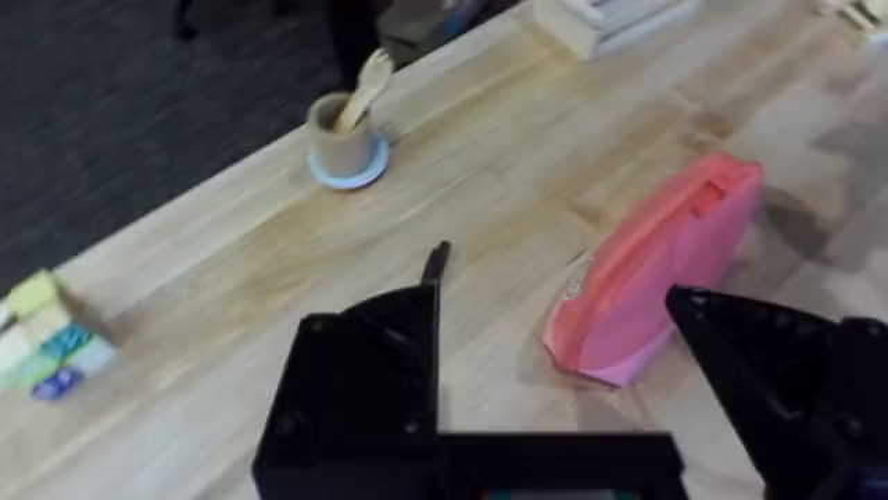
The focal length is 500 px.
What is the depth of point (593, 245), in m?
0.473
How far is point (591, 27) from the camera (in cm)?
56.2
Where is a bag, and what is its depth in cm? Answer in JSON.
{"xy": [652, 271], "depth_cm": 36.4}
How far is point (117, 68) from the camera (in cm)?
196.3
